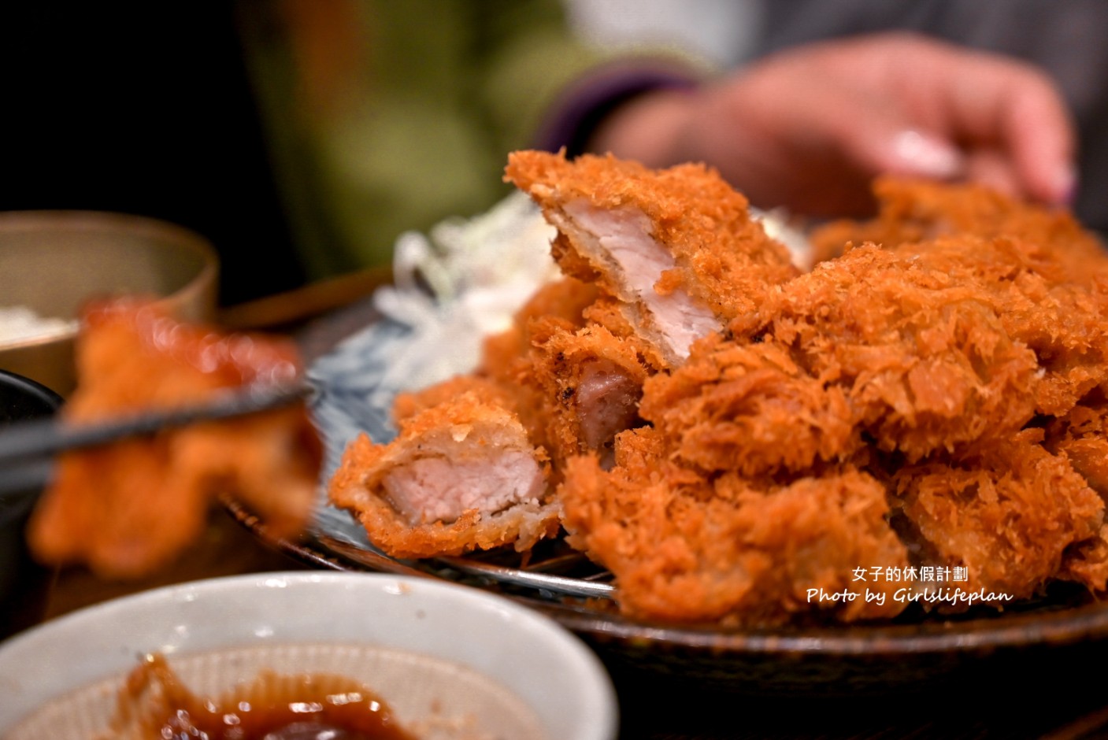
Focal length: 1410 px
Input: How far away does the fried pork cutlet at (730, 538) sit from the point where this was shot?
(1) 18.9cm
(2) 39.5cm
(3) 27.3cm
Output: (3) 27.3cm
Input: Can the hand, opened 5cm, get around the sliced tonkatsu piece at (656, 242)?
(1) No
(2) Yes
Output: (2) Yes
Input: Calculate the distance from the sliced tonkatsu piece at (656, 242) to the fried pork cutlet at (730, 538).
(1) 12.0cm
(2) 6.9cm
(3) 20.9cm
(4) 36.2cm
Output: (2) 6.9cm
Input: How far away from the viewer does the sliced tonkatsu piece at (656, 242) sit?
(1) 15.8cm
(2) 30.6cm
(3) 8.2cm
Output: (2) 30.6cm
